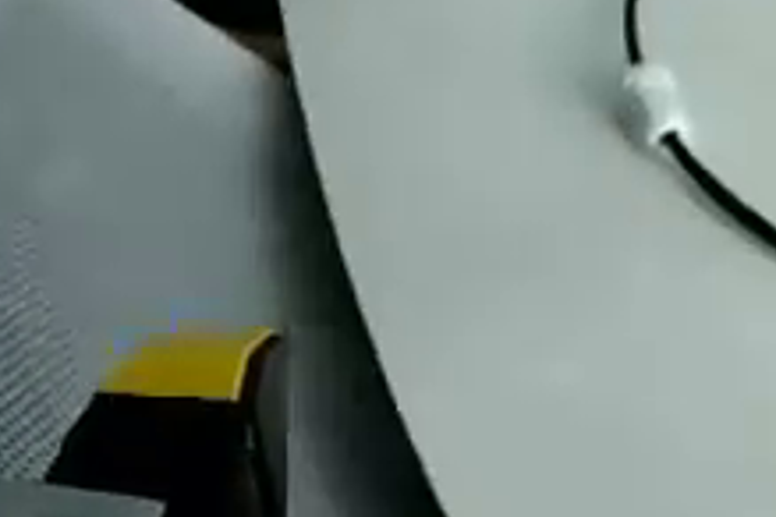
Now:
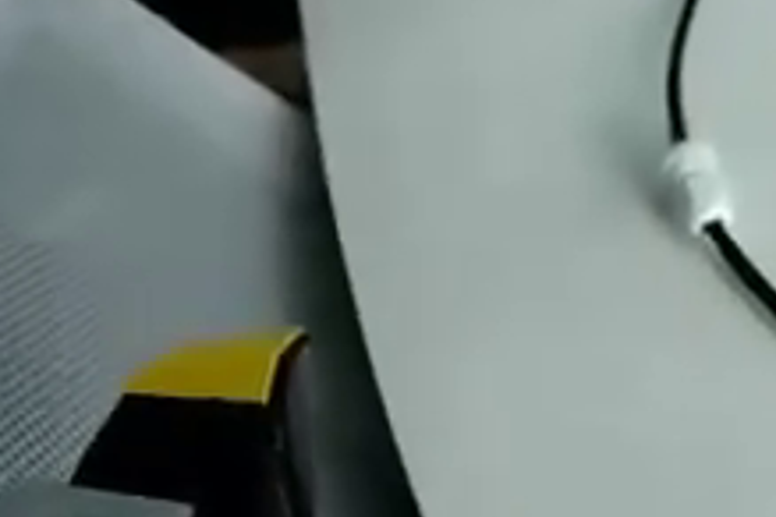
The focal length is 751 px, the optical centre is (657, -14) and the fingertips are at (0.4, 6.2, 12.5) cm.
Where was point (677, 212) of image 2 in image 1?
[635, 127]
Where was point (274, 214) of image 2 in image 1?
[261, 180]
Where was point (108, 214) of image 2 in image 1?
[96, 180]
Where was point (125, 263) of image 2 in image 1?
[120, 221]
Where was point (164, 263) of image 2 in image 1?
[157, 222]
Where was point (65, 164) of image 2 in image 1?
[55, 129]
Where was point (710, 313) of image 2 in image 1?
[671, 217]
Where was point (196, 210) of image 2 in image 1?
[183, 175]
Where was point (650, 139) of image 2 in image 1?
[609, 64]
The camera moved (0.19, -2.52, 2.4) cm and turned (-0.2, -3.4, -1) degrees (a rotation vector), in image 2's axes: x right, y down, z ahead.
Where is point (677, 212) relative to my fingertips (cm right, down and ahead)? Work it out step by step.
Same point in image 1: (635, 127)
Lens distortion: small
Without the rotation = (635, 127) rotated by (0.2, 3.4, 1) degrees = (677, 124)
Disparity in y = 124 − 212 = -88 px
Pixels from centre = 124 − (-14) = 138 px
Depth = (focal length × move down − pixels from centre × move ahead) / disparity = (751 × (-2.52) − 138 × 2.4) / (-88) = (-1892.52 − 331.2) / (-88) = -2223.72 / (-88) = 25.3 cm
Right of the camera ≈ 0.7 cm
Down from the camera ≈ 7.8 cm
Offset = (right, down, depth) − fingertips = (0.7, 7.8, 25.3) − (0.4, 6.2, 12.5) = (0.3, 1.6, 12.8) cm
Would the fingertips close on that exact spot? no
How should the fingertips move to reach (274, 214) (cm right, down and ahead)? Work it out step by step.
Same point in image 1: (261, 180)
Lens distortion: too large to triangulate
Depth by eye ≈ 30.3 cm
Right of the camera ≈ -17.7 cm
Down from the camera ≈ 10.5 cm
Offset = (right, down, depth) − fingertips = (-17.7, 10.5, 30.3) − (0.4, 6.2, 12.5) = (-18.1, 4.3, 17.8) cm
Would the fingertips close on that exact spot? no
